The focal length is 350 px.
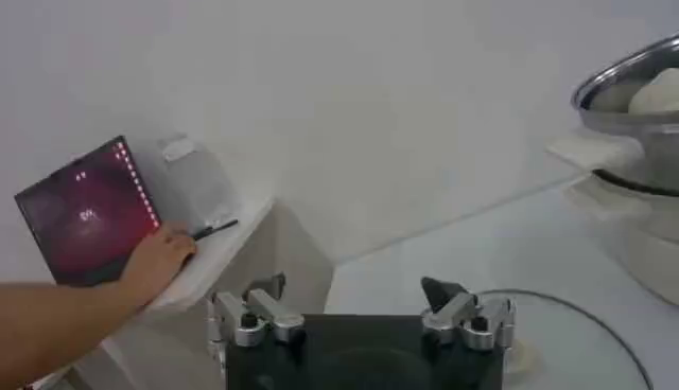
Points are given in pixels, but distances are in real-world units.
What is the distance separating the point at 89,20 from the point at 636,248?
0.950 meters

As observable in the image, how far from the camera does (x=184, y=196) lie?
0.783 meters

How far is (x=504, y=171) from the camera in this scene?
0.673 metres

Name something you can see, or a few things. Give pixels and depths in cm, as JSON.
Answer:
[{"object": "tablet", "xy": [86, 213], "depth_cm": 78.3}]

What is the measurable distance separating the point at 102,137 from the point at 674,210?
0.950m

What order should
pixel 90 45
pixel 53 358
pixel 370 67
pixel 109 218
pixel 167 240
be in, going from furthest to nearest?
pixel 109 218 > pixel 90 45 > pixel 370 67 > pixel 167 240 > pixel 53 358

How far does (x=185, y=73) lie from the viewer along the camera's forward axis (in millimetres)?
694

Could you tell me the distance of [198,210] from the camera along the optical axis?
2.544 feet

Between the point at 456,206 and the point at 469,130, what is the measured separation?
0.154 metres

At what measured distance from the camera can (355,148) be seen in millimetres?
701

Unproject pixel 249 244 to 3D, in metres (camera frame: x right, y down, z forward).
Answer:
(-0.205, 0.114, 0.820)

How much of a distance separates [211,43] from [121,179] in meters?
0.351

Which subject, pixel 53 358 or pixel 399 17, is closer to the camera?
pixel 53 358

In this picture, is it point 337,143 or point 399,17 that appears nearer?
point 399,17

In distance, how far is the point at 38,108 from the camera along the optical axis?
0.770 metres

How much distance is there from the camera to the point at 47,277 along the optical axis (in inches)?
37.34

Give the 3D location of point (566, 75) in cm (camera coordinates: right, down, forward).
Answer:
(39.6, -20.7, 60.0)

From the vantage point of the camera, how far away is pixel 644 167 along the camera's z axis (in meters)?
0.300
